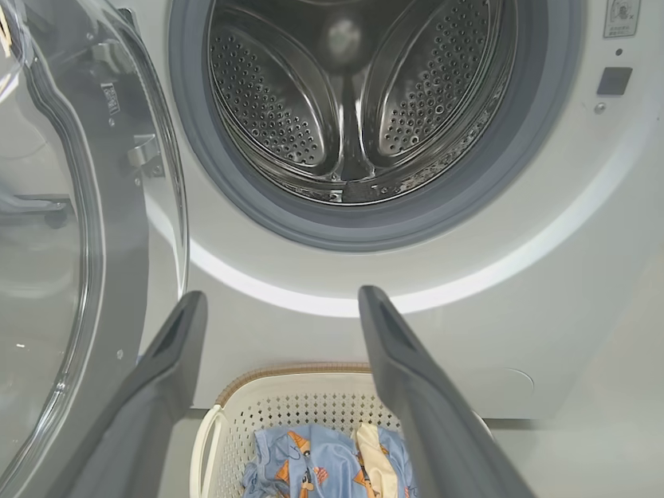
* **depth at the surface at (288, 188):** 41.6 cm
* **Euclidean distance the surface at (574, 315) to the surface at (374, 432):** 26.7 cm
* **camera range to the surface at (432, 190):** 41.3 cm
